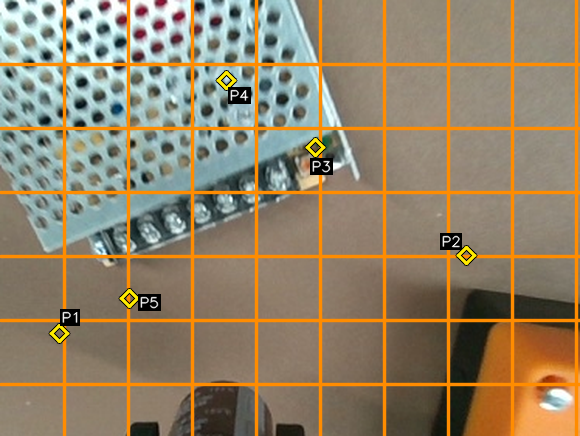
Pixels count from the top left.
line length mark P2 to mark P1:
15.5 cm
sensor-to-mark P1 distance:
22.5 cm
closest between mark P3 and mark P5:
Mark P3
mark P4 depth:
16.7 cm
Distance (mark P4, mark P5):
9.8 cm
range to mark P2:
21.9 cm
